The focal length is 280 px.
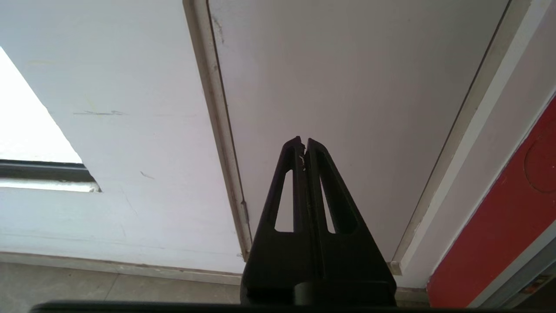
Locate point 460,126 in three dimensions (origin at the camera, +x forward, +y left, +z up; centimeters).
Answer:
(61.2, -39.1, 7.0)

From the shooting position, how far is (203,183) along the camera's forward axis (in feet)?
2.573

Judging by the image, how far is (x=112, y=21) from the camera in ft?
1.684

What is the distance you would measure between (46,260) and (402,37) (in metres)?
1.595

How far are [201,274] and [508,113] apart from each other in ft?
3.685

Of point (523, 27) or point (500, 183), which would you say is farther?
point (500, 183)

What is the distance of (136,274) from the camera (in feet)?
3.981

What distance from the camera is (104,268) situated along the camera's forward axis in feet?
3.996

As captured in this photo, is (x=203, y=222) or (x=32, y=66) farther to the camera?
(x=203, y=222)

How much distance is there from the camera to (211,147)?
0.691 m

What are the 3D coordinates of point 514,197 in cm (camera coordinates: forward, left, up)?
(58.7, -48.6, -7.9)

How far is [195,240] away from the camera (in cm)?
99.8

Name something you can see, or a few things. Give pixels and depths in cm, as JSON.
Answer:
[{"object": "plain white door panel", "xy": [347, 87], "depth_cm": 58.2}]

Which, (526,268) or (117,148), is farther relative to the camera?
(117,148)

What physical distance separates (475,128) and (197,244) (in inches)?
35.48

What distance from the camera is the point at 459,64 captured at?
1.730ft

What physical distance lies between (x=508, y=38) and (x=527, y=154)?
233mm

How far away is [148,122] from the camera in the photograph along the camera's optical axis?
66.1cm
